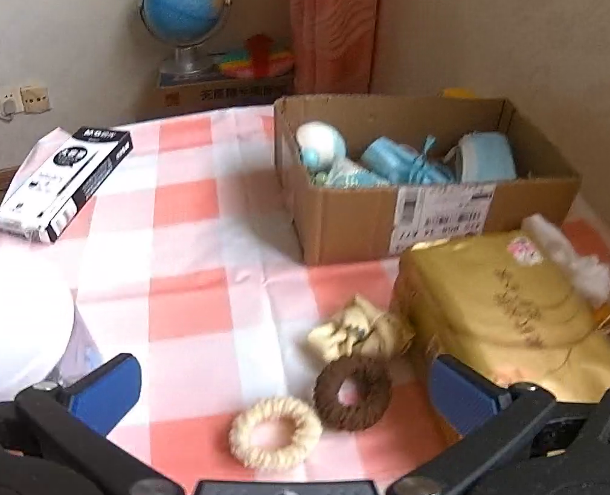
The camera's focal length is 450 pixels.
* **the point at (507, 208) distance from the gold box @ (502, 305):** 11.6 centimeters
* **nearest to cam (the point at (43, 224)|the point at (316, 403)):** The point at (316, 403)
* **distance the point at (382, 192) to the point at (293, 426):** 15.0 centimeters
